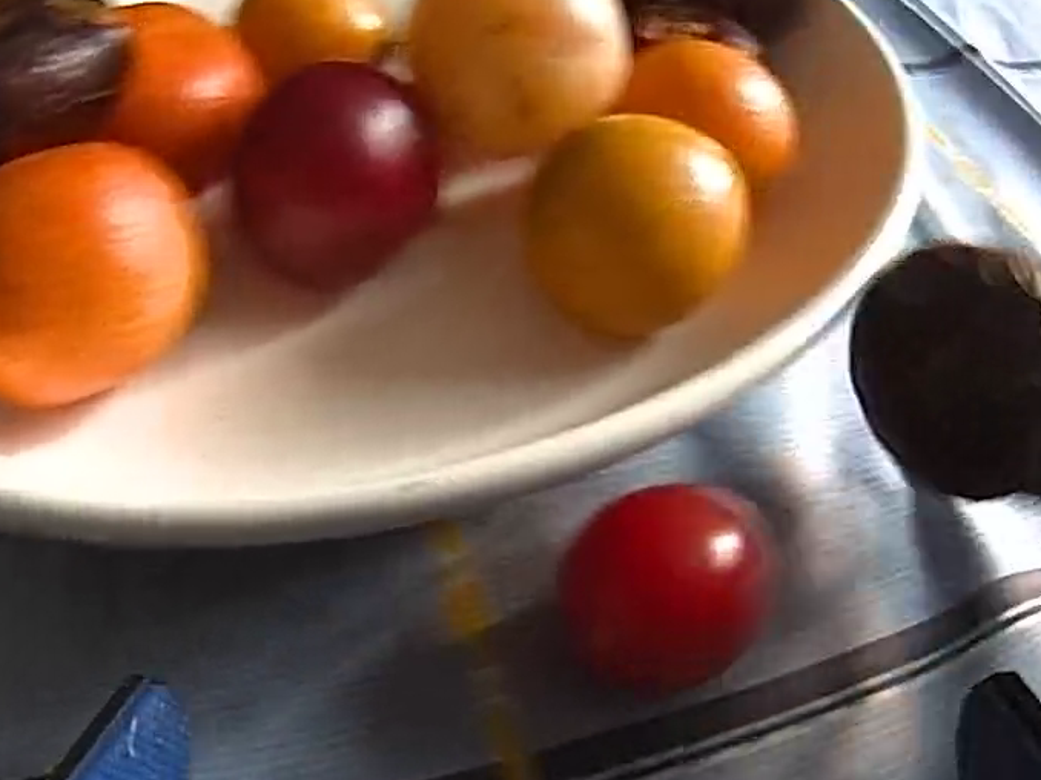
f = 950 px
- Which of the two, the white plate or the red round fruit located at (665, 587), is further from the camera? Answer in JSON.
- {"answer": "white plate"}
- Not the pixel distance, the real one: how far is the red round fruit located at (665, 587) from the white plate located at (427, 392) (centimeters)? Answer in JSON.
- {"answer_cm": 5.7}
- Any idea how wide the red round fruit located at (665, 587) is (centimeters)? Answer in JSON.
- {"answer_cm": 2.9}
- In this picture, how far from the camera is the orange located at (68, 267) (centimeters)? Answer in JSON.
- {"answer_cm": 12.3}
